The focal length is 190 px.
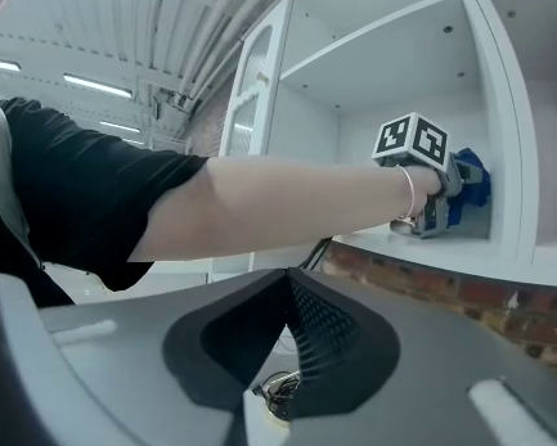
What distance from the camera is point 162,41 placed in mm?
1472

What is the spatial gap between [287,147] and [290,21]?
0.365 m

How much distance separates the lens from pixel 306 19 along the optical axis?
1.207ft

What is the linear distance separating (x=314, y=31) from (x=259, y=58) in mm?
196

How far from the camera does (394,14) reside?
14.8 centimetres

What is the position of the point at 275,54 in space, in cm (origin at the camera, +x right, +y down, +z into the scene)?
(-1.2, -40.0, 35.7)

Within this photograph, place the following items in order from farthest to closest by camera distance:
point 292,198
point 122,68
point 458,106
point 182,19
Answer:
point 122,68 → point 182,19 → point 458,106 → point 292,198

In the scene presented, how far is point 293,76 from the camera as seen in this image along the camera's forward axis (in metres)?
0.348

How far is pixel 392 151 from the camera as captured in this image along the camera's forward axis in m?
0.208

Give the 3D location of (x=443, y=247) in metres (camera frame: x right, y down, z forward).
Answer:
(0.179, 0.036, 0.178)

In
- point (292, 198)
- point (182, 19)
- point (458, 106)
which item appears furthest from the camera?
point (182, 19)

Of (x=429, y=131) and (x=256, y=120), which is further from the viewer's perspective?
(x=256, y=120)

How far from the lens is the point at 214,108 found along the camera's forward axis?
1.938 metres

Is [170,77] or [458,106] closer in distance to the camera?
[458,106]

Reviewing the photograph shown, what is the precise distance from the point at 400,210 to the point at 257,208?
0.541ft

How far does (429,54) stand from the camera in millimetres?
193

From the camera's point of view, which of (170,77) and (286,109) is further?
(170,77)

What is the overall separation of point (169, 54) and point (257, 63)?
95.86 inches

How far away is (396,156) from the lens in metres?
0.208

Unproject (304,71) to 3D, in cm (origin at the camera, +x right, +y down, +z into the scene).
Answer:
(5.2, -31.3, 32.4)

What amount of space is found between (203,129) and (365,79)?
7.853 feet

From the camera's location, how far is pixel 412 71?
9.75 inches

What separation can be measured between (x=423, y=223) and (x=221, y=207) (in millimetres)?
249
